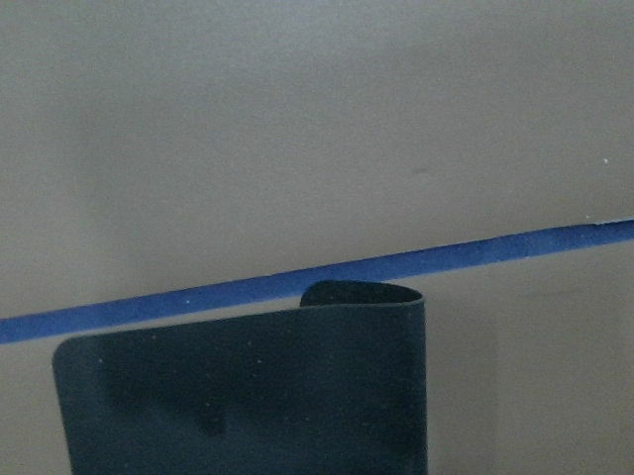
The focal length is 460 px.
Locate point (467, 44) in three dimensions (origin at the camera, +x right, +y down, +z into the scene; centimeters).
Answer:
(5.8, -7.5, 17.8)

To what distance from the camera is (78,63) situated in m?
0.18

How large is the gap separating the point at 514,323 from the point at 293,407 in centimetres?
9.4

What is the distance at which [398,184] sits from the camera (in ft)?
0.60

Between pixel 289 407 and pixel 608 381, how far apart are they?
131mm

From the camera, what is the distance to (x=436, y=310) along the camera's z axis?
0.18m

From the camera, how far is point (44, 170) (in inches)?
7.15

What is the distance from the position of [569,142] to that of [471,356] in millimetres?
94

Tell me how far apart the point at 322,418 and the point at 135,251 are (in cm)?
9.8

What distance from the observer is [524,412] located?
0.19 metres

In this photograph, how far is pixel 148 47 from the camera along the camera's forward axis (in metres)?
0.18

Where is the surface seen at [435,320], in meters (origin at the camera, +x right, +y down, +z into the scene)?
(0.047, 0.034, 0.186)

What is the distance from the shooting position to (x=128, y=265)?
0.606ft

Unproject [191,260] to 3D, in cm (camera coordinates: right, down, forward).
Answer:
(-5.1, 1.0, 18.5)

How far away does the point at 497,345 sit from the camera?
0.19 meters

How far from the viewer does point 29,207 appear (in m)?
0.18

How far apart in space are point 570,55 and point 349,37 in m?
0.09

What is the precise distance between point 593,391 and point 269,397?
0.13 metres
